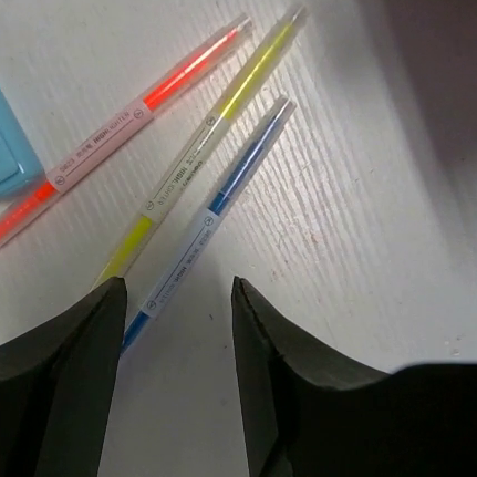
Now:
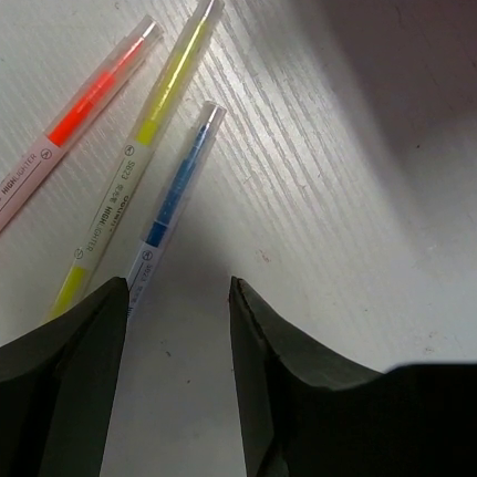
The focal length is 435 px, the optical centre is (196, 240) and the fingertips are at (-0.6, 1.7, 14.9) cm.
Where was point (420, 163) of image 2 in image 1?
[463, 174]
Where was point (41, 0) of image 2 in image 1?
out of view
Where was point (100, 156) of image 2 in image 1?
[181, 126]
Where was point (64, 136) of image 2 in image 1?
[156, 102]
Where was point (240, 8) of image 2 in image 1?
[320, 20]
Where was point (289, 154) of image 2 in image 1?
[346, 149]
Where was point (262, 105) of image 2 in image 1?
[328, 104]
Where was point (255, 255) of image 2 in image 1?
[304, 235]
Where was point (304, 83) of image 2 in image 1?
[367, 90]
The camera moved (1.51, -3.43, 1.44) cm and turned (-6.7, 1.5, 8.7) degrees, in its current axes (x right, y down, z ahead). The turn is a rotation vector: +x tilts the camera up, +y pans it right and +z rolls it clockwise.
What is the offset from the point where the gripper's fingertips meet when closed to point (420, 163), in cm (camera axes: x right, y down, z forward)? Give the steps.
Same point in image 1: (463, 174)
Lens distortion: small
Corrected for the turn = (463, 174) rotated by (6.7, -1.5, -8.7) degrees = (438, 83)
Parallax in y = 83 - 163 = -80 px
Pixels from centre = 83 - 240 = -157 px
Depth = (focal length * move down - pixels from centre * move ahead) / parallax = (435 * (-3.43) - (-157) * 1.44) / (-80) = (-1492.05 - (-226.08)) / (-80) = -1265.97 / (-80) = 15.8 cm
Right of the camera = (x - centre x) * depth / focal length = (420 - 196) * 15.8 / 435 = 8.1 cm
Down from the camera = (y - centre y) * depth / focal length = (163 - 240) * 15.8 / 435 = -2.8 cm
Offset = (right, down, depth) - fingertips = (8.1, -2.8, 15.8) - (-0.6, 1.7, 14.9) = (8.7, -4.5, 0.9) cm
Between the fingers? no
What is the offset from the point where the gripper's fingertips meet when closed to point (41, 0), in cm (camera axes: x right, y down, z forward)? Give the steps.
Same point in image 1: out of view, so can't triangulate
Depth ~ 14.5 cm
Right of the camera = (x - centre x) * depth / focal length = (41 - 196) * 14.5 / 435 = -5.2 cm
Down from the camera = (y - centre y) * depth / focal length = (0 - 240) * 14.5 / 435 = -8.0 cm
Offset = (right, down, depth) - fingertips = (-5.2, -8.0, 14.5) - (-0.6, 1.7, 14.9) = (-4.6, -9.7, -0.4) cm
Between the fingers? no
